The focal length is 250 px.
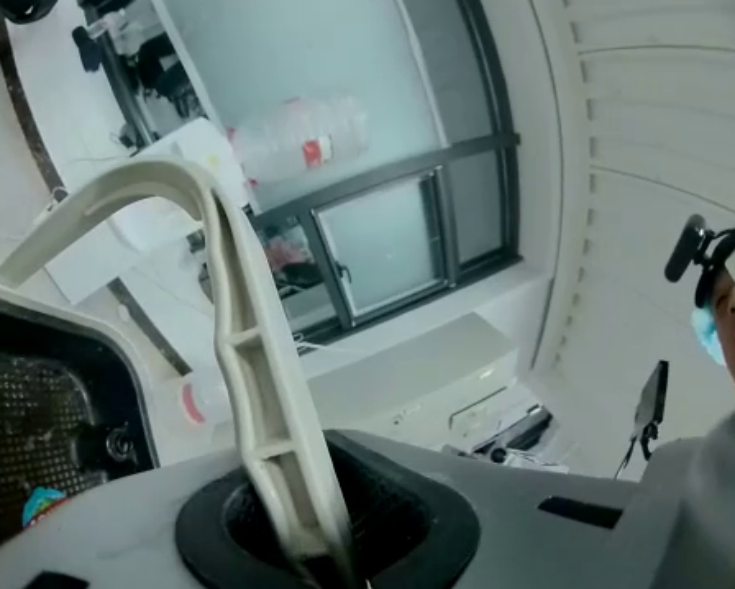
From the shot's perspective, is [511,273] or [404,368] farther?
[511,273]

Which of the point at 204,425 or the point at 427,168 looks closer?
the point at 204,425

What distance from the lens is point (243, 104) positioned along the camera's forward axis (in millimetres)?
975

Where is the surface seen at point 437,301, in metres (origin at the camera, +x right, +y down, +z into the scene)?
(0.495, 0.044, 1.786)

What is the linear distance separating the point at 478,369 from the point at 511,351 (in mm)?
220

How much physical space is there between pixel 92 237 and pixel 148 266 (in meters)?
0.369

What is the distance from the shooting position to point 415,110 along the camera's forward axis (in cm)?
128.3

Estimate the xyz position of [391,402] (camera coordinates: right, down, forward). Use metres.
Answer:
(0.133, 0.541, 1.203)

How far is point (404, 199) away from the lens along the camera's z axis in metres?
1.489

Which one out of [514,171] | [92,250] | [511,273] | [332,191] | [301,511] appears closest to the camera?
[301,511]

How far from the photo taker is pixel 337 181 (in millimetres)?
1289

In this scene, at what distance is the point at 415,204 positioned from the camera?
5.018ft

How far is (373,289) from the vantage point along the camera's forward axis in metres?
1.694

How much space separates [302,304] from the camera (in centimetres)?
172.9

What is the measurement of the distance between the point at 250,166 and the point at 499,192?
1.774 meters

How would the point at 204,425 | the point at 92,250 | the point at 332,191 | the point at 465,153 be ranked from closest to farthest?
the point at 92,250, the point at 204,425, the point at 332,191, the point at 465,153

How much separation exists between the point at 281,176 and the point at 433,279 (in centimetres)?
133.8

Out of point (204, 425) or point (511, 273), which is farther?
point (511, 273)

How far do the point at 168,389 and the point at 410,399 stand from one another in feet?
3.912

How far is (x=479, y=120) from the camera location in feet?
4.796

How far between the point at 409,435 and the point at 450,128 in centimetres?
183.3

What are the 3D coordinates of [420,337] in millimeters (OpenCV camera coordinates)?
(330, 258, 1530)

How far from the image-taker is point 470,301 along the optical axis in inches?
67.08
